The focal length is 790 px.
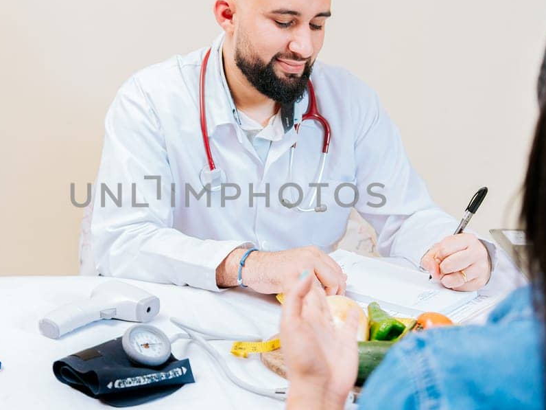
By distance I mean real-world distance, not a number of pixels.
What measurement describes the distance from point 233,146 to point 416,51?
1.20 m

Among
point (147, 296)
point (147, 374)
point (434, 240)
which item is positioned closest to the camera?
point (147, 374)

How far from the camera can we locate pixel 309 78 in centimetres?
210

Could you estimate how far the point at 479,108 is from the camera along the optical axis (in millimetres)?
3088

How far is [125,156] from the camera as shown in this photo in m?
1.90

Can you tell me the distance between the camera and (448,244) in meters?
1.65

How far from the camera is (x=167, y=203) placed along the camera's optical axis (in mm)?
1917

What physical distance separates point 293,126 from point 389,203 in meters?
0.34

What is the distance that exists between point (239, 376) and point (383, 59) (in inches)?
75.2

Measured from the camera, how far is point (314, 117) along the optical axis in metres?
2.07

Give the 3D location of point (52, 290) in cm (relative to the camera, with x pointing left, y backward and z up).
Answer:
(44, -155, -17)

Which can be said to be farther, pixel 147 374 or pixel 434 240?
pixel 434 240

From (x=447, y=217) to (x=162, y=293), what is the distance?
0.80 meters

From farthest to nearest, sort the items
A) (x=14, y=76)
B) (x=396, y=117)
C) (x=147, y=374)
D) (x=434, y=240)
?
(x=396, y=117)
(x=14, y=76)
(x=434, y=240)
(x=147, y=374)

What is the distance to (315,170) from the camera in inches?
82.4

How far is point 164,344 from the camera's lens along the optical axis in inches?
50.1

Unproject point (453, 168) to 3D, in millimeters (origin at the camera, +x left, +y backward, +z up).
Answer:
(-700, -3134, 143)

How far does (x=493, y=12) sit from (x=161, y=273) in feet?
6.20

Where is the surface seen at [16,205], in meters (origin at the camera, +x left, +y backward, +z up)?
(0.89, -2.69, 0.00)

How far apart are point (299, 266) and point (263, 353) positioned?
253 millimetres

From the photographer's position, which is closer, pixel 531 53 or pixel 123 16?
pixel 123 16

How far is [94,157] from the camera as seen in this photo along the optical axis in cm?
272

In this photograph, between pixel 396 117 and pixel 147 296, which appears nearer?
pixel 147 296
